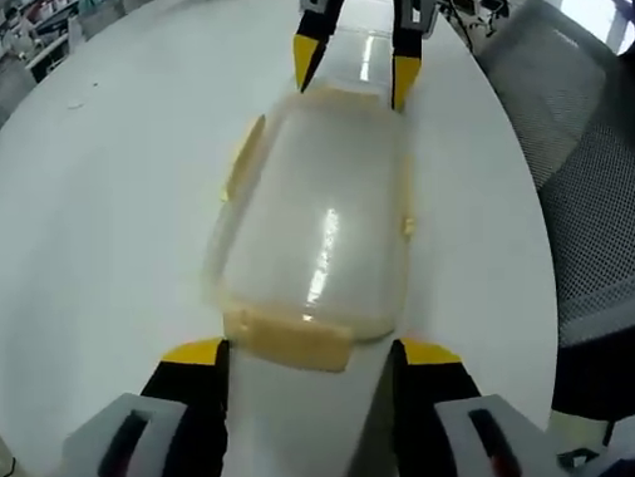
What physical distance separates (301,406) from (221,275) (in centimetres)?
8.3

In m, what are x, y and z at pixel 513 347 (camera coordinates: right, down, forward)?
(0.119, 0.070, 0.120)

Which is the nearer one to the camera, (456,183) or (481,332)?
(481,332)

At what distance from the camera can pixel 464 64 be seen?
27.4 centimetres

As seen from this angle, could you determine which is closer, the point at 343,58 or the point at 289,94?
the point at 289,94

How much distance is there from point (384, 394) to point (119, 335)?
156 mm

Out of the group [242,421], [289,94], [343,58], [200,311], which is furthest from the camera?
[343,58]

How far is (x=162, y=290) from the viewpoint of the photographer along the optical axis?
137mm

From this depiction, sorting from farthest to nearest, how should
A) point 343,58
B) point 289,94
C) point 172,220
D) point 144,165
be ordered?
point 343,58, point 289,94, point 144,165, point 172,220

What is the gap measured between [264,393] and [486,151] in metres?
0.24

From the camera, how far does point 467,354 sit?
0.399 feet

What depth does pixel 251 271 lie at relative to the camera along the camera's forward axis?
0.471 feet

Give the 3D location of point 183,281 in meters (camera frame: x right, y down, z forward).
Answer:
(-0.078, 0.026, 0.140)

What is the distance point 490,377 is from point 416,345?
2.65 inches

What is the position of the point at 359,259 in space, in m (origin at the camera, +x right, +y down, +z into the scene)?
(0.023, 0.012, 0.147)

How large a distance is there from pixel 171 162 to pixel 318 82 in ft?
0.51

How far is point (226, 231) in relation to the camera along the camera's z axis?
15.4 centimetres

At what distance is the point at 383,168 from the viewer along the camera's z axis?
0.18m

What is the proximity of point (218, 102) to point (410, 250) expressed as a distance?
0.687ft

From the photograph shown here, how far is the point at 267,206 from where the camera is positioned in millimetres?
160

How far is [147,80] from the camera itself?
24.9 centimetres

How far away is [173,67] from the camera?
25.9 centimetres

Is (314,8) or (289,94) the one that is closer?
(314,8)
